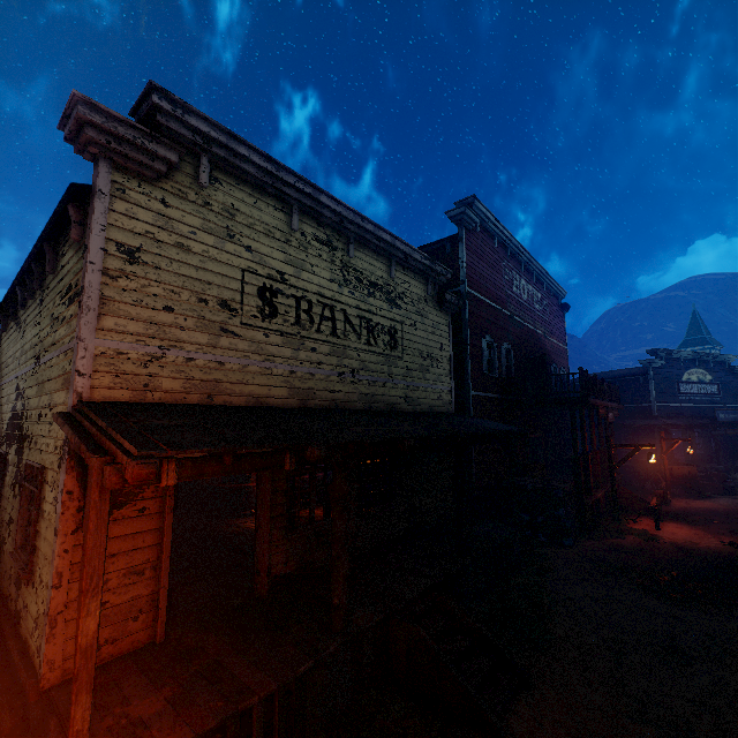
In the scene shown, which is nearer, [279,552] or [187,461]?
[187,461]

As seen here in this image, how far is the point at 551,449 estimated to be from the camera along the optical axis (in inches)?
835

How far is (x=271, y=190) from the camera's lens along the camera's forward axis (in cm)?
720

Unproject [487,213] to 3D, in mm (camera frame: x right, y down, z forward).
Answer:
(5042, -6617, 15742)

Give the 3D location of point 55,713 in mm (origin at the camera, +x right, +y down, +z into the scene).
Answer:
(-3286, 3613, 3873)

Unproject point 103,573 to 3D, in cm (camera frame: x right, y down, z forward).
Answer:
(-231, 178, 321)

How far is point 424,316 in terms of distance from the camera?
11375mm

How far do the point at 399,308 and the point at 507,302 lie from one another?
30.7 ft

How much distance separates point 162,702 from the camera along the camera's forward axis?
156 inches

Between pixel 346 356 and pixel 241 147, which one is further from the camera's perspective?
pixel 346 356

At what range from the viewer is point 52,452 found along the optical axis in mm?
5086

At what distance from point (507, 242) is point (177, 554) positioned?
58.6 feet

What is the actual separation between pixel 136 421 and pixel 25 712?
15.4ft

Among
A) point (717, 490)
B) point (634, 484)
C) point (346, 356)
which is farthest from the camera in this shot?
point (634, 484)

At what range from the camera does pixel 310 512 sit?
24.2 ft

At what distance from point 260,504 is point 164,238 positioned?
15.3 ft

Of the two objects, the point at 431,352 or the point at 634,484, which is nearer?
the point at 431,352

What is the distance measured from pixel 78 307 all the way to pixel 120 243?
1.06m

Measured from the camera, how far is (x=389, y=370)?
9.73m

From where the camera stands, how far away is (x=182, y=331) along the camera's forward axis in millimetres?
5762

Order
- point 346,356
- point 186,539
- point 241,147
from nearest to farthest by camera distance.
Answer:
1. point 241,147
2. point 346,356
3. point 186,539

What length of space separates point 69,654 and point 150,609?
2.89 feet

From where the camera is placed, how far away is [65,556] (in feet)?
14.5
